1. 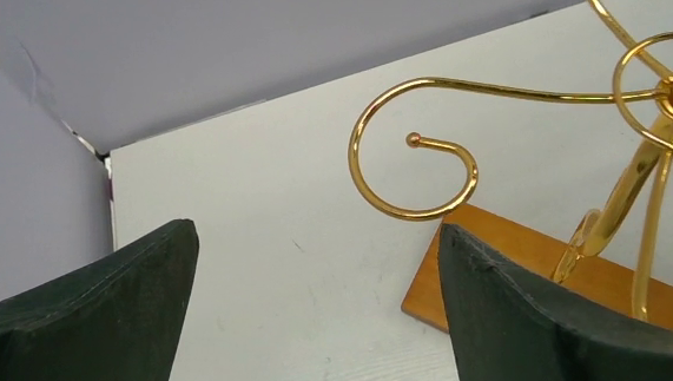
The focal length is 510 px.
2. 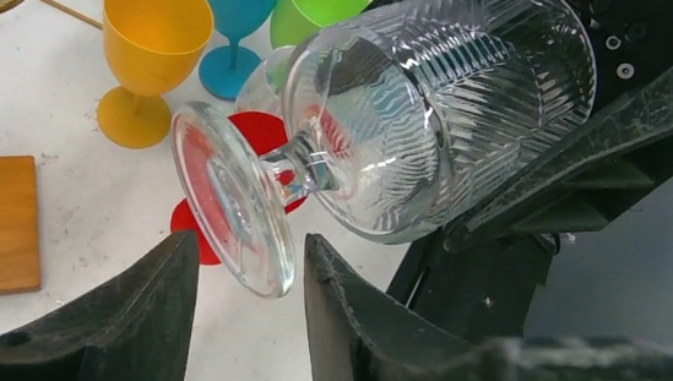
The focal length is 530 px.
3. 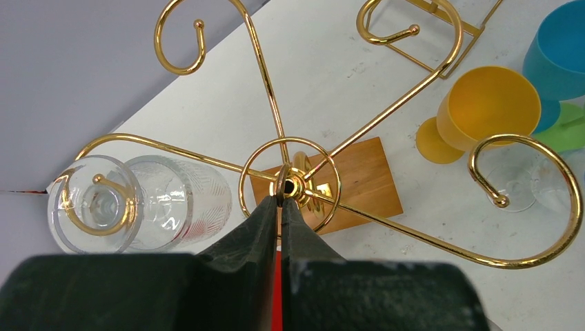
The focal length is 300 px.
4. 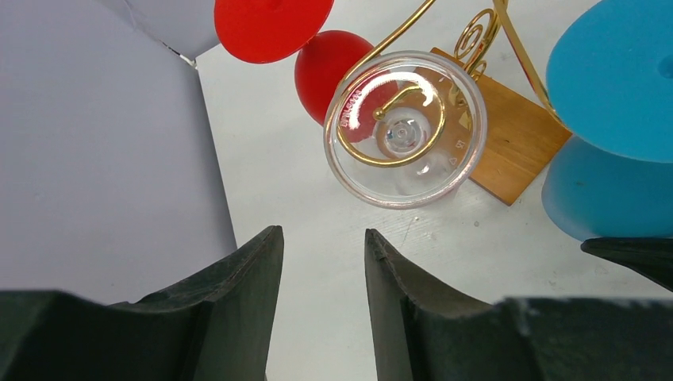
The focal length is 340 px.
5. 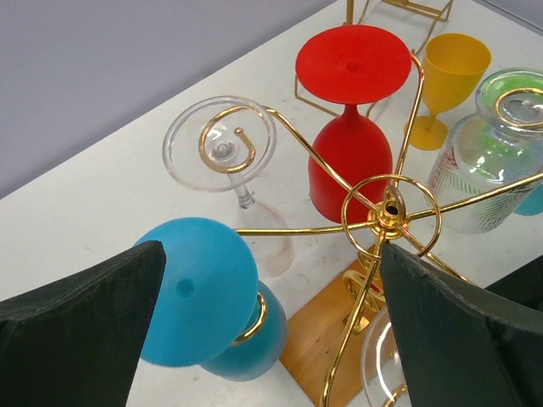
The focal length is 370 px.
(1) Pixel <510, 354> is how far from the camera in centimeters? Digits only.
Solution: 6.1
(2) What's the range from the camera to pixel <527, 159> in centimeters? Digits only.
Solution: 21.4
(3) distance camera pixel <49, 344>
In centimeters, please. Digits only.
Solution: 7.8
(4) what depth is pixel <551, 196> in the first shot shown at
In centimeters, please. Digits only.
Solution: 51.1
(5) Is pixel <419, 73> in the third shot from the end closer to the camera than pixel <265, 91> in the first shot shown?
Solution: yes
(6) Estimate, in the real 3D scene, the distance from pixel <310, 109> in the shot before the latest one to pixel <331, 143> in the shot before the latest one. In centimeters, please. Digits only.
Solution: 12.6
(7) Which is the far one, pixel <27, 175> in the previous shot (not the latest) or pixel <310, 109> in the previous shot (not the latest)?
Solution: pixel <27, 175> in the previous shot (not the latest)
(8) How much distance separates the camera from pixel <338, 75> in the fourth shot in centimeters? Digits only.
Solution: 24.8
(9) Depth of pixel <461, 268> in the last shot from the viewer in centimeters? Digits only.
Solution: 50.6
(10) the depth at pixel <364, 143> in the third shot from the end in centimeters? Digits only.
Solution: 45.7
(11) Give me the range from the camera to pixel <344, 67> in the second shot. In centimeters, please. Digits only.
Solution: 13.8
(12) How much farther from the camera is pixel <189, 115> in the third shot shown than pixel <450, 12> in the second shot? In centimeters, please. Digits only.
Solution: 38.7
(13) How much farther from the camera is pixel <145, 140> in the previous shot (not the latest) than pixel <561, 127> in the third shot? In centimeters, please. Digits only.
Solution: 7.7
